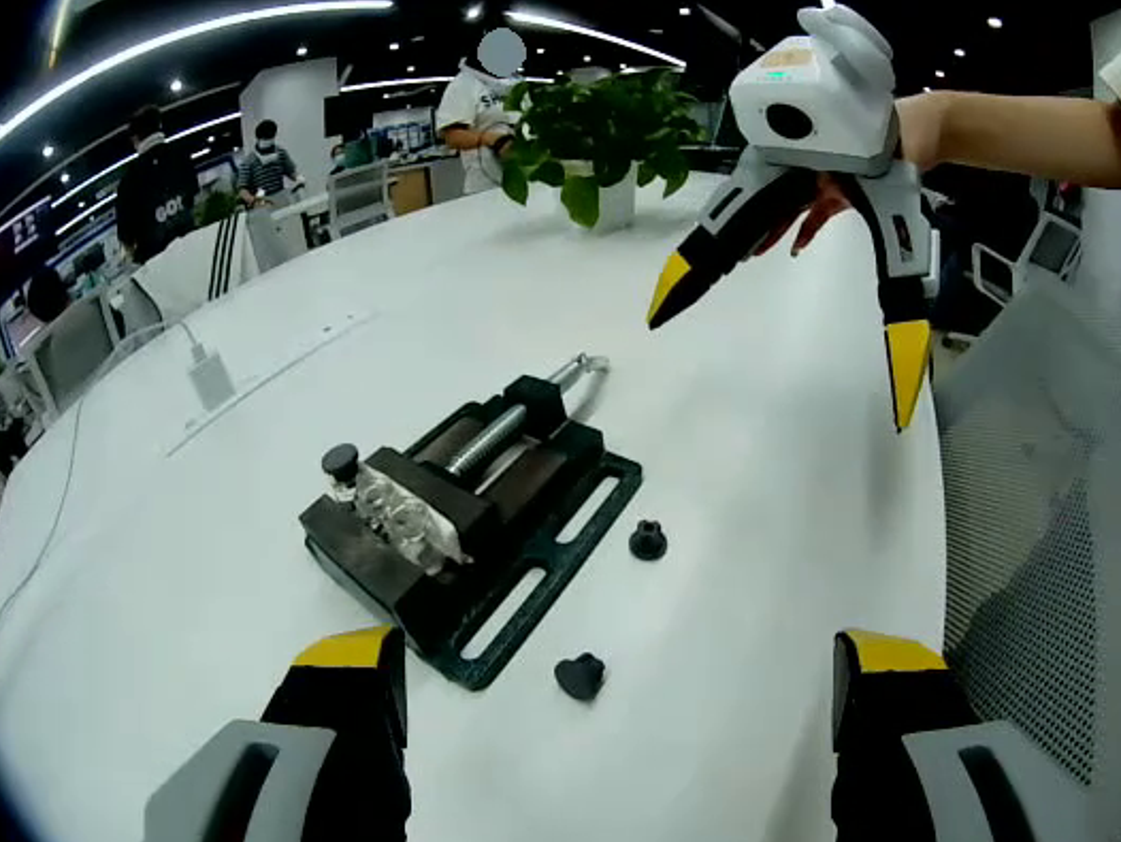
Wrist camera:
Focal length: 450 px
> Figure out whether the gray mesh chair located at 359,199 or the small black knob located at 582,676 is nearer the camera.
the small black knob
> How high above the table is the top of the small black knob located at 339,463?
6 centimeters
